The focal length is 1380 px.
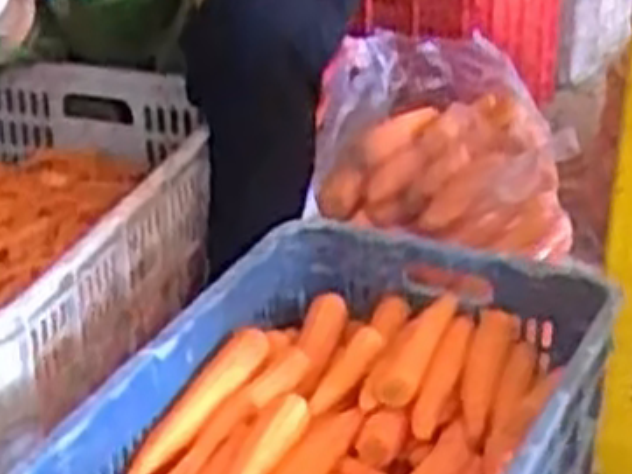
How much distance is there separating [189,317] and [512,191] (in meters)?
0.451

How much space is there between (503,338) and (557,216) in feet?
0.993

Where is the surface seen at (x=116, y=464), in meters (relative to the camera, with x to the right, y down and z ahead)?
(-0.169, 0.193, 1.159)

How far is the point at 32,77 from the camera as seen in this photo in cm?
171.5

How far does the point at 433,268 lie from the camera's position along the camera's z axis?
140.4 cm

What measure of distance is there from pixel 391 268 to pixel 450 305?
8.5 cm

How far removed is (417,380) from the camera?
1.231 m

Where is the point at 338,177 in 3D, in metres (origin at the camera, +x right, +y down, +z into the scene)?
(0.026, -0.069, 1.611)

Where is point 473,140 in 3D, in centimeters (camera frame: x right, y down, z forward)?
(18.1, -11.0, 159.5)

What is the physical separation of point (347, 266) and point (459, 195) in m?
0.178

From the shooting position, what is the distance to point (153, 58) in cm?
177.9

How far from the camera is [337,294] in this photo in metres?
1.418

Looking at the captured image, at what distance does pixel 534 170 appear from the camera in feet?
5.022

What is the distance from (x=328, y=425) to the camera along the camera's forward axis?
4.057 feet

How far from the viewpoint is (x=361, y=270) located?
4.714 feet

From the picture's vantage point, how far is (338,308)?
1.408m
